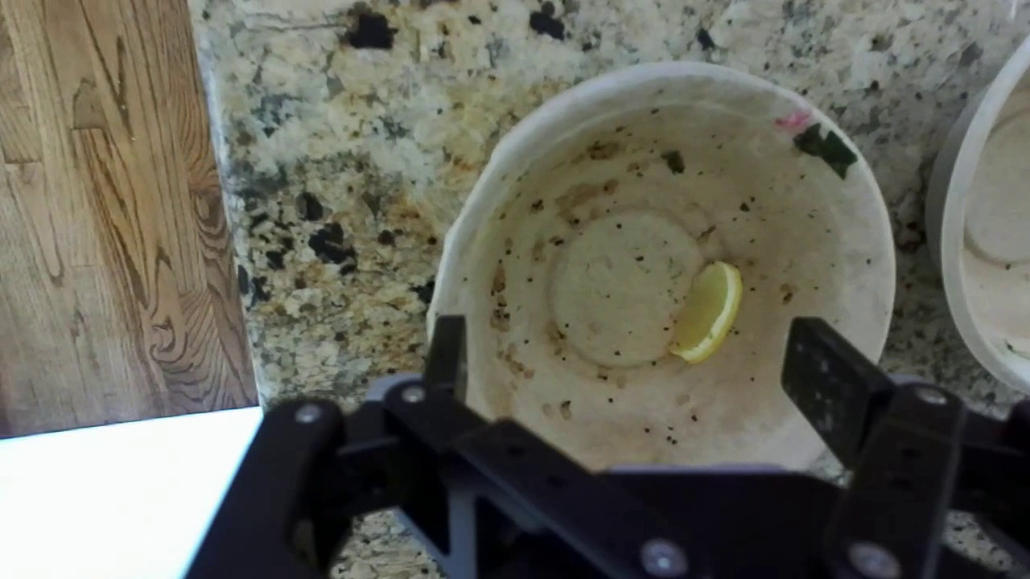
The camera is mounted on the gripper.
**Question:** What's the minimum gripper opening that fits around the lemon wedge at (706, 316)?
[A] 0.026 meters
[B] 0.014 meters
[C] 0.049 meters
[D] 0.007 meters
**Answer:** A

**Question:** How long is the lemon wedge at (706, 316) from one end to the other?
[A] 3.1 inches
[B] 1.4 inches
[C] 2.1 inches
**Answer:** C

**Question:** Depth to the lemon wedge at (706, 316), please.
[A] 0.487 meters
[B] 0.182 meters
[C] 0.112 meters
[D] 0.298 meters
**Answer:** D

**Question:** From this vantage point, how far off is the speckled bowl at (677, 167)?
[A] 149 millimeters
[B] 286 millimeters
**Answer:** B

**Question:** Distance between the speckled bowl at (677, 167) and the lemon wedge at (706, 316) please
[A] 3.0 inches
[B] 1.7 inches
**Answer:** A

